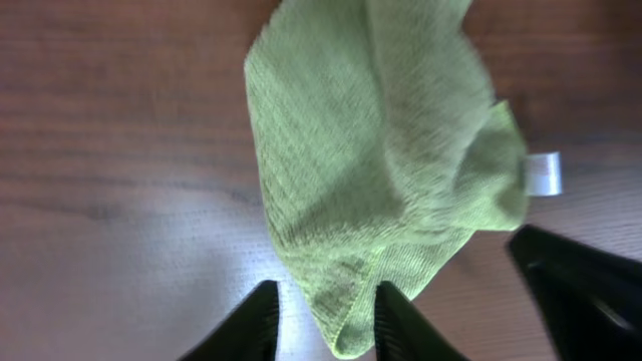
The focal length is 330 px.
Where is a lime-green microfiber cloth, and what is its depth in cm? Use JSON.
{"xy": [362, 69], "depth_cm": 17.3}
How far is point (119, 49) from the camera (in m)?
0.16
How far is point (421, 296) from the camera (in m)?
0.23
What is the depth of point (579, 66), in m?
0.20
